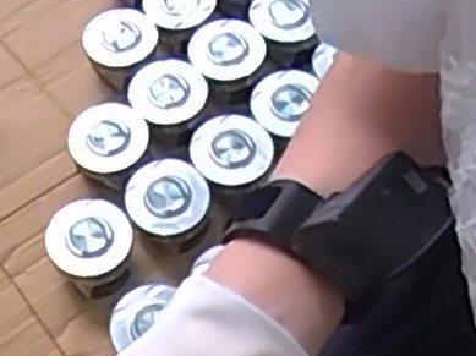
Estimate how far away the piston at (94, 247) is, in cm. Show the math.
Endpoints: (88, 198), (88, 297)
Actual size ≈ 9.0 cm
Size in pixels = 297 - 198 = 99 px
Focal length ≈ 870 px
Depth = focal length · actual size / size in pixels = 870 · 9.0 / 99 = 79.1 cm
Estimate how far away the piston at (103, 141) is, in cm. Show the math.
Endpoints: (133, 109), (82, 174)
Actual size ≈ 8.1 cm
Size in pixels = √((133 - 82)² + (174 - 109)²) = 83 px
Depth = focal length · actual size / size in pixels = 870 · 8.1 / 83 = 84.9 cm
